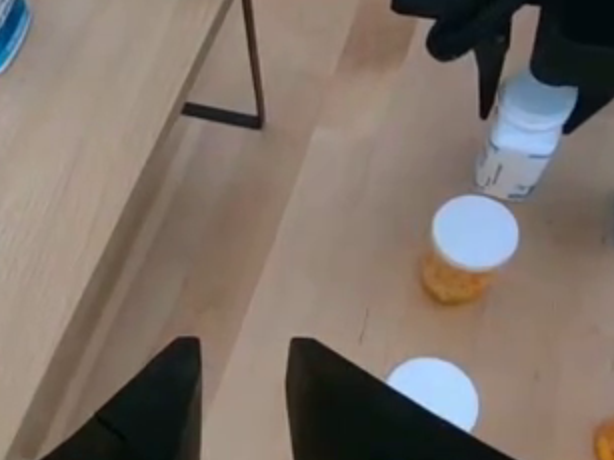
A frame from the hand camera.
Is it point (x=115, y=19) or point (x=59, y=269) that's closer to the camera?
point (x=59, y=269)
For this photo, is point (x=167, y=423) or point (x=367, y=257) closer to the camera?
point (x=167, y=423)
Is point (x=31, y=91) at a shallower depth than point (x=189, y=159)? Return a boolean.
true
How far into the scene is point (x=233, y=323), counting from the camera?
425 millimetres
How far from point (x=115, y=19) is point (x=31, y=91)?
63 millimetres
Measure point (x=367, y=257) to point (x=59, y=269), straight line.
226 millimetres
